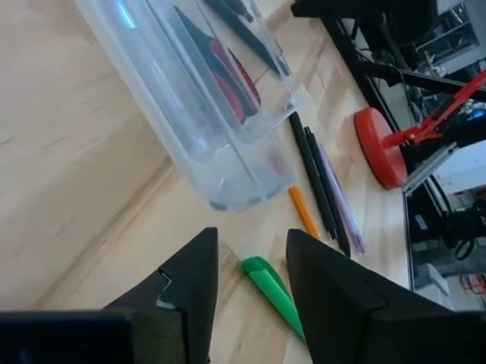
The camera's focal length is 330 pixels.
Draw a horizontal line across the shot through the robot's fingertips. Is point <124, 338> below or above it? Below
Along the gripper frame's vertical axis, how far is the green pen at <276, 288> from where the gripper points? Down 8.5 cm
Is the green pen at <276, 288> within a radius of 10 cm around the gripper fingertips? No
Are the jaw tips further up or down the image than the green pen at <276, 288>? Up
